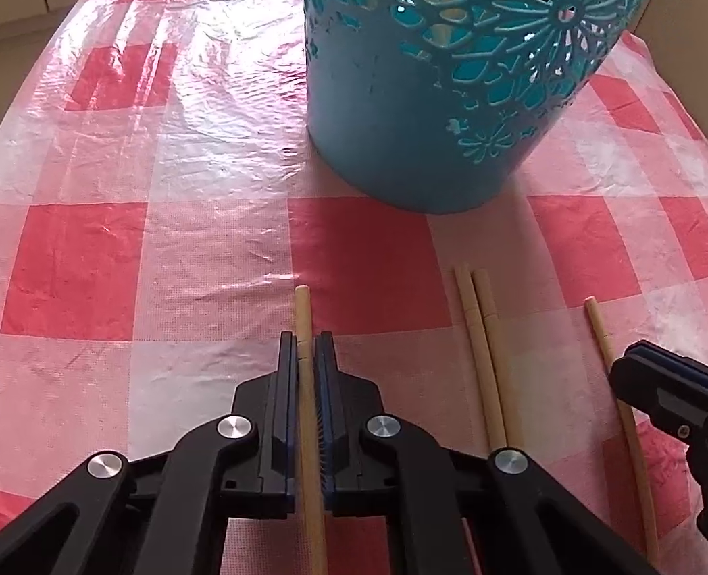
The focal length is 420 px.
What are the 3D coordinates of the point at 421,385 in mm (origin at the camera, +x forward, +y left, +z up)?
(135, -23, -33)

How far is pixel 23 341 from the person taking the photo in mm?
110

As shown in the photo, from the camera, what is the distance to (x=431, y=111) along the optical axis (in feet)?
0.38

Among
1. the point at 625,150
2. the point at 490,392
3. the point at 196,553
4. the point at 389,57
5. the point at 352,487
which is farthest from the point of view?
the point at 625,150

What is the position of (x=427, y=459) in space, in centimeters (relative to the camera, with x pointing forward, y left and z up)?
(7.5, -1.5, -3.3)

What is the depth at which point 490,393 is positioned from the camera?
136mm

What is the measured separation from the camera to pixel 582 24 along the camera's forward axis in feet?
0.26

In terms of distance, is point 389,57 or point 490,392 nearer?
point 389,57

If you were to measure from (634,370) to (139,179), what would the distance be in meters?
0.20

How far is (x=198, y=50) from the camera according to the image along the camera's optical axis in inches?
7.30

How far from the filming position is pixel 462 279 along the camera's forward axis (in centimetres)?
15.5

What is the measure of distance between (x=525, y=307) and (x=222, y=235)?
0.12 metres

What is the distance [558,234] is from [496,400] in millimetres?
85

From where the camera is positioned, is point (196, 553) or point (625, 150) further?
point (625, 150)

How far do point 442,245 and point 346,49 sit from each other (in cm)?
8.2

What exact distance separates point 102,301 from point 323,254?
0.08 meters

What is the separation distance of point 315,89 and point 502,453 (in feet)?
0.44

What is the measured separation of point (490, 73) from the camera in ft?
0.32

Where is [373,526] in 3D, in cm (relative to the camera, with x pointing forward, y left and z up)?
(11.2, -0.8, -7.3)

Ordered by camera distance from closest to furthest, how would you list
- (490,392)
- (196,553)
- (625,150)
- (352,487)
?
(196,553) < (352,487) < (490,392) < (625,150)

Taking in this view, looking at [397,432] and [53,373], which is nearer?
[397,432]

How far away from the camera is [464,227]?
0.545 feet

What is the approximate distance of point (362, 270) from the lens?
14.9cm
